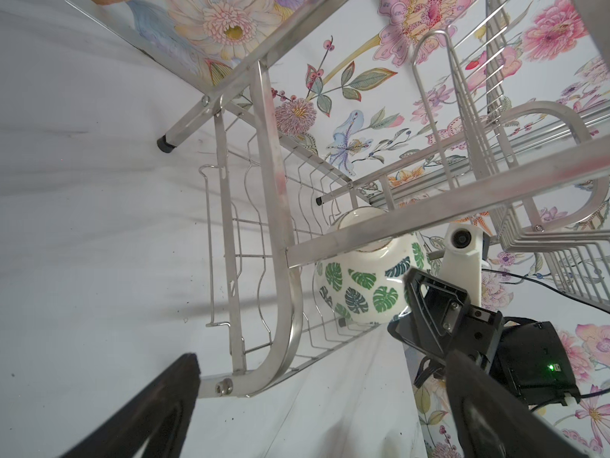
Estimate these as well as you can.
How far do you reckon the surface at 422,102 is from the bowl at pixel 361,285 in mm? roughly 460 millimetres
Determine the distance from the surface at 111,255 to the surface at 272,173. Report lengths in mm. roughly 157 millimetres
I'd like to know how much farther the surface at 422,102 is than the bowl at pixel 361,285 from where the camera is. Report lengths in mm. roughly 294 millimetres
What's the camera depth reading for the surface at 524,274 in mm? roughly 616 millimetres
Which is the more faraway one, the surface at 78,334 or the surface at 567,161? the surface at 78,334
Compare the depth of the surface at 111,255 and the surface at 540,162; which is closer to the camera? the surface at 540,162
